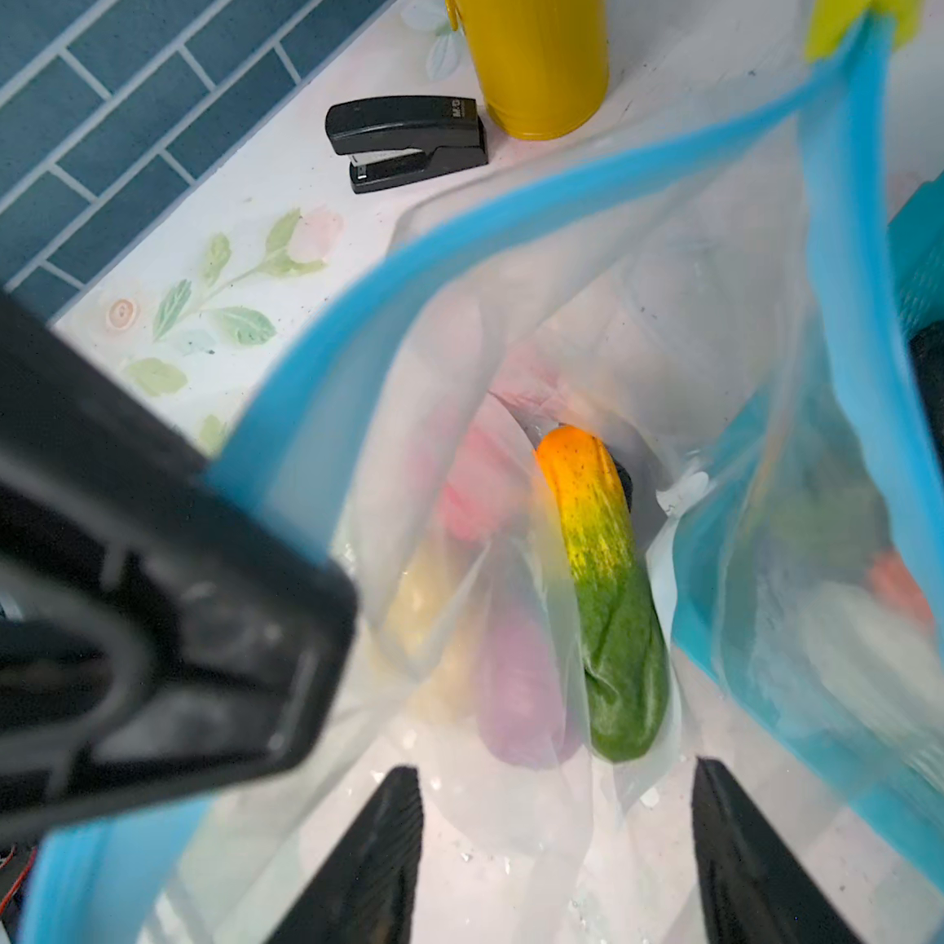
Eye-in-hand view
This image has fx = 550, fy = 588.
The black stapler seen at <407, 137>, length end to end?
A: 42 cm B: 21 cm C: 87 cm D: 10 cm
D: 10 cm
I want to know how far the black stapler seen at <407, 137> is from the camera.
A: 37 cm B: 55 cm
A: 37 cm
